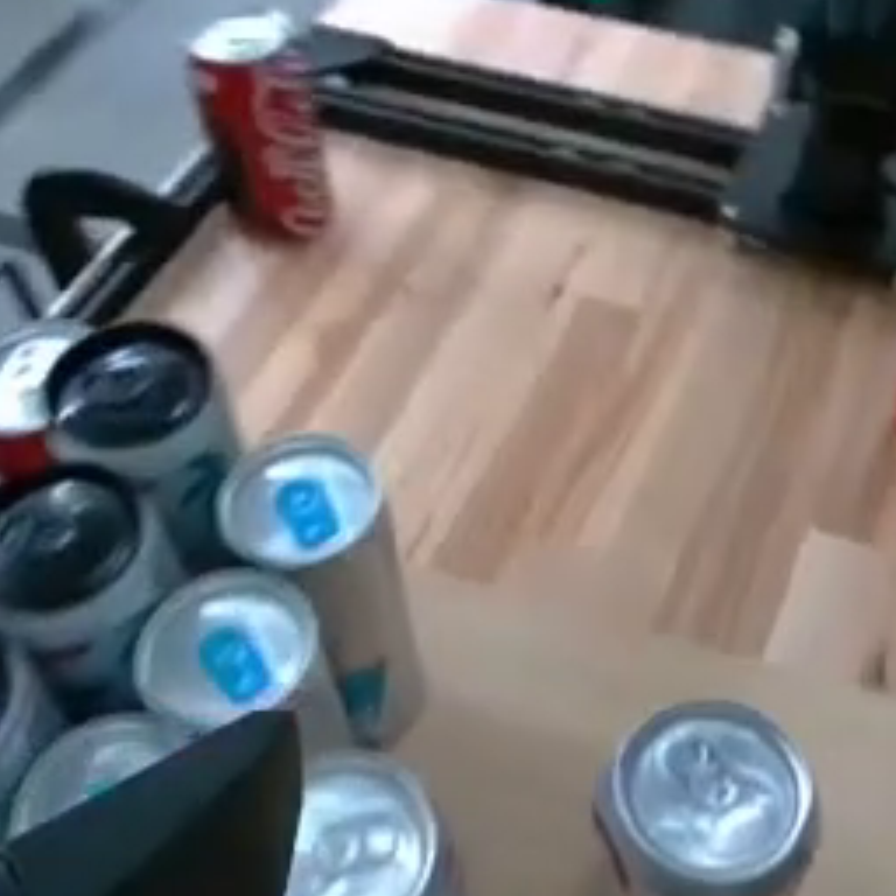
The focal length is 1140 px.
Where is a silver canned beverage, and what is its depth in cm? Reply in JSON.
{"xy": [229, 659], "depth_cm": 32.8}
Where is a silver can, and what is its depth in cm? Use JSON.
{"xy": [712, 785], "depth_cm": 31.8}
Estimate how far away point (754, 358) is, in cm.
63.7
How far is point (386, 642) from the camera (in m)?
0.398
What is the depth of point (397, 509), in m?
0.580
